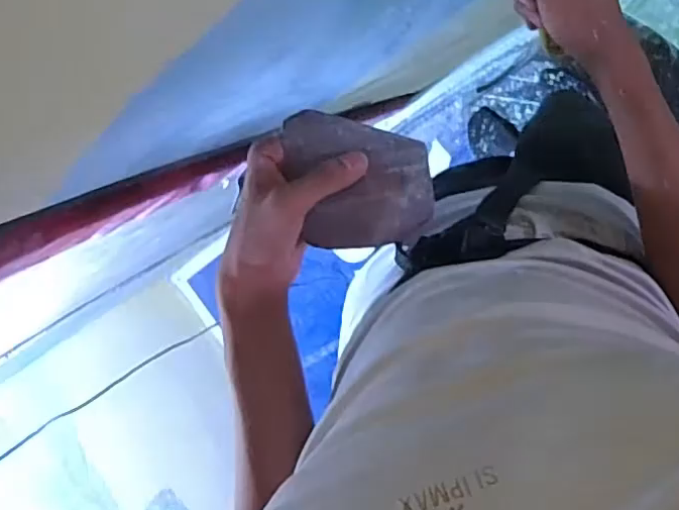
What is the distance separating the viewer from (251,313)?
17.01 inches

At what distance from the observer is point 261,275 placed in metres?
0.420

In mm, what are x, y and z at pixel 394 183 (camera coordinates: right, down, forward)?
(36, -48, 414)

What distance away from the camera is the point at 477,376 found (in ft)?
0.934

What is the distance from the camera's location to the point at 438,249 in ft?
1.464

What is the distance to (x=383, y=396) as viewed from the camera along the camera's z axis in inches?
12.18

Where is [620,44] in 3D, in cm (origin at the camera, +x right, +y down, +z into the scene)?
(18.3, -14.0, 36.3)

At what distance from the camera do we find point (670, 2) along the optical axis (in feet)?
5.443

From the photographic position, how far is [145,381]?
8.993 feet

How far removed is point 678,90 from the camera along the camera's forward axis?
5.797 ft

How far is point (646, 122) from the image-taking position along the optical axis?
0.368 metres
